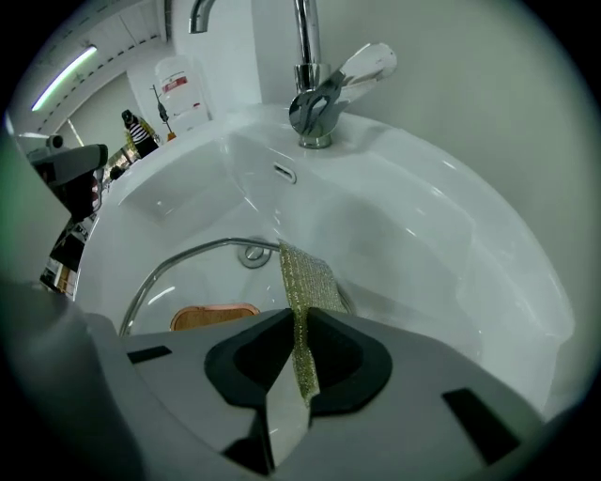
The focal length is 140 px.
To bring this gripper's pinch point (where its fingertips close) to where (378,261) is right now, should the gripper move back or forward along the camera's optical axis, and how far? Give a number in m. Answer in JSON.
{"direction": "forward", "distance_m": 0.032}

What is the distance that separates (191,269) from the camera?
0.242m

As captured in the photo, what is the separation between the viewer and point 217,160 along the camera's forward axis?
331 millimetres

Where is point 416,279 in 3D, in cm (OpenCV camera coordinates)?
(11.0, 3.9, 11.1)

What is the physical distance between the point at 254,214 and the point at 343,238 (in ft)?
0.693

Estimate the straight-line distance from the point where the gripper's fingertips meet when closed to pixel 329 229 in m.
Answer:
0.102

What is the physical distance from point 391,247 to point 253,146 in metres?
0.267

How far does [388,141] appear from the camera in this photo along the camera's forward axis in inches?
5.44

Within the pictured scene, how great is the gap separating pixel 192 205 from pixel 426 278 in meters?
0.479

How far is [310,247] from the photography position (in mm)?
218

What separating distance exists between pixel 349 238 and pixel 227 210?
28.5 centimetres

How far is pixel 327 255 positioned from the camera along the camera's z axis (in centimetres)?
19.7

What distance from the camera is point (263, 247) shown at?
0.239m

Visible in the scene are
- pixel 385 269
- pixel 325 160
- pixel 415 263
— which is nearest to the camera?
pixel 415 263

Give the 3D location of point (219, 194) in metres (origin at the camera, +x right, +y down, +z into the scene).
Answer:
(-0.220, -0.118, 0.338)

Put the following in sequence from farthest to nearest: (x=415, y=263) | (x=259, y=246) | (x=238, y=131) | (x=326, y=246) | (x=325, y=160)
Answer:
(x=238, y=131)
(x=259, y=246)
(x=326, y=246)
(x=325, y=160)
(x=415, y=263)

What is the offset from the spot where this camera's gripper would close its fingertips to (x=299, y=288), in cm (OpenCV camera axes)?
(0.5, -1.2, 0.5)

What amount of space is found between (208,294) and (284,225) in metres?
0.185

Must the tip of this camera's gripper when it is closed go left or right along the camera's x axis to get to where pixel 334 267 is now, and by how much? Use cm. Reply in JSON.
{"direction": "right", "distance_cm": 5.3}

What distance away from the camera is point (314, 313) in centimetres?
9.5

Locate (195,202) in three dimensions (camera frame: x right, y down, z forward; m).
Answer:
(-0.287, -0.100, 0.326)

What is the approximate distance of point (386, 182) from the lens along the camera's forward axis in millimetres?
135

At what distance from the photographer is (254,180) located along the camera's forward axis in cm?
26.3

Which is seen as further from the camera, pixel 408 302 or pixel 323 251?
pixel 323 251

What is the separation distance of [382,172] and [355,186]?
45mm

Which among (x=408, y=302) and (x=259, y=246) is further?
(x=259, y=246)

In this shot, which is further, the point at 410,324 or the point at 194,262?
the point at 194,262
